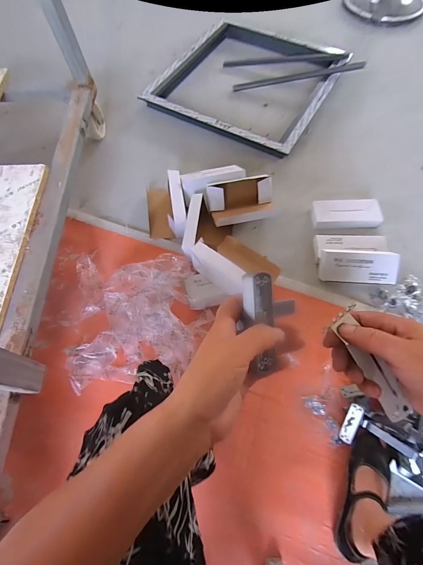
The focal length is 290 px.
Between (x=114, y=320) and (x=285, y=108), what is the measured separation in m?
1.130

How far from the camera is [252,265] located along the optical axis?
840mm

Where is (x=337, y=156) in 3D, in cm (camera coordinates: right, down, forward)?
(52.1, -52.1, 120.6)

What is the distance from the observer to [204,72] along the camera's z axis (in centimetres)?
137.7

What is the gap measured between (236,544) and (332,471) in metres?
0.277

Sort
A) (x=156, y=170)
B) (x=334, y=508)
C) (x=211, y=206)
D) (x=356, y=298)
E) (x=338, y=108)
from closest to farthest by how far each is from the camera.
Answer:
(x=334, y=508), (x=356, y=298), (x=211, y=206), (x=156, y=170), (x=338, y=108)

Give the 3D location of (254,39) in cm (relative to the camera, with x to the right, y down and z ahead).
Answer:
(21.5, -121.3, 145.4)

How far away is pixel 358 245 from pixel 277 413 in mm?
594

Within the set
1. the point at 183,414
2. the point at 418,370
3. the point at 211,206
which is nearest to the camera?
the point at 183,414

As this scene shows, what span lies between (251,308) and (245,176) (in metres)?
0.859

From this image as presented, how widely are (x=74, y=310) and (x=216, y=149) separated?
0.788m

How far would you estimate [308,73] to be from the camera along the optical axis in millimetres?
1331

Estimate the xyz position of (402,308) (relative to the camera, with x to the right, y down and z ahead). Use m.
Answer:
(0.572, 0.077, 0.875)

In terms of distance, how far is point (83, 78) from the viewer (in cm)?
98.1

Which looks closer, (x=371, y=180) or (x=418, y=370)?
(x=418, y=370)

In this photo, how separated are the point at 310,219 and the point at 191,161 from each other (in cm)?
50.6

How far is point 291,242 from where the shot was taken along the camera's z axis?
1.023 meters

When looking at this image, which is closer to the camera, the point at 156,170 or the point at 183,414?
the point at 183,414

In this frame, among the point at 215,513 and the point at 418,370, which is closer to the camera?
the point at 418,370

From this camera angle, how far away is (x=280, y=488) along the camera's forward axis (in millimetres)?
707

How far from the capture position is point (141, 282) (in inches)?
31.43

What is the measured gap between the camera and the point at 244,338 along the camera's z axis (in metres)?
0.242

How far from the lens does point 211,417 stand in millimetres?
221
